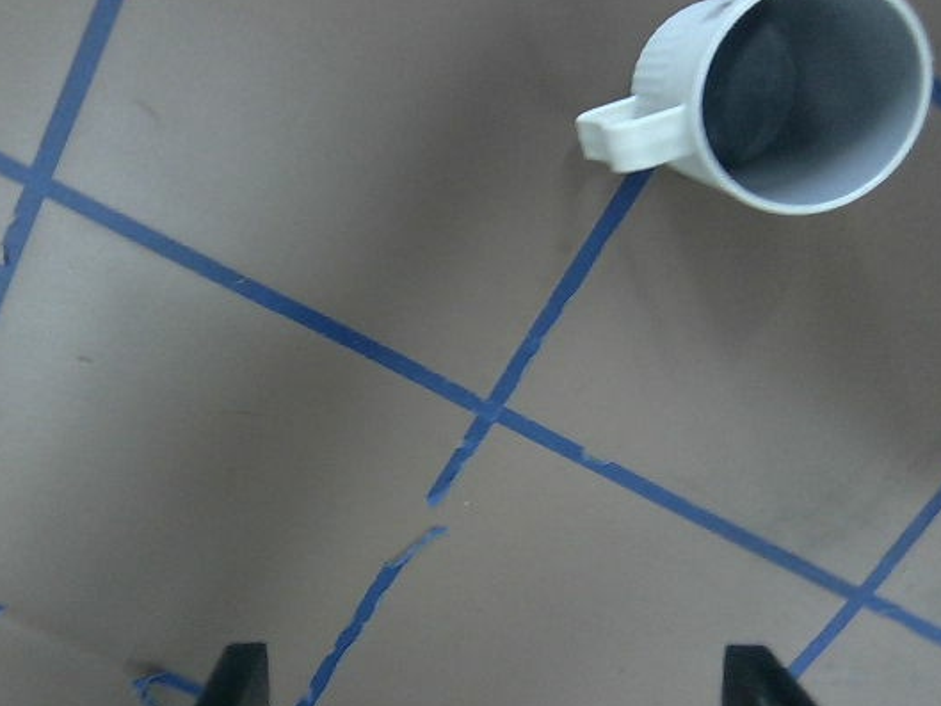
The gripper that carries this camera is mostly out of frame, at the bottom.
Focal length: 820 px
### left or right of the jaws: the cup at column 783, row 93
right

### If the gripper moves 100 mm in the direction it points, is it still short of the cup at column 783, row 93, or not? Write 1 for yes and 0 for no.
1

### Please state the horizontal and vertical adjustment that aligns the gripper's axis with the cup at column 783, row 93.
right by 148 mm / up by 161 mm

